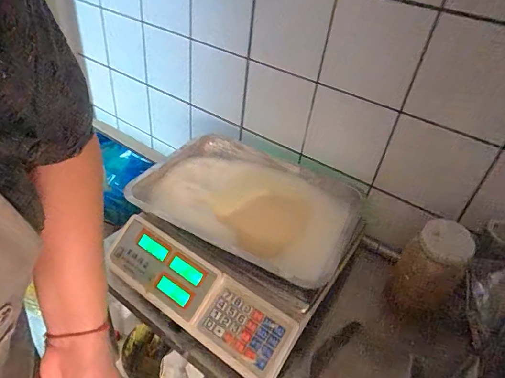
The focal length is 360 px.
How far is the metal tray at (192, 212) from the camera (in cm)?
59.8
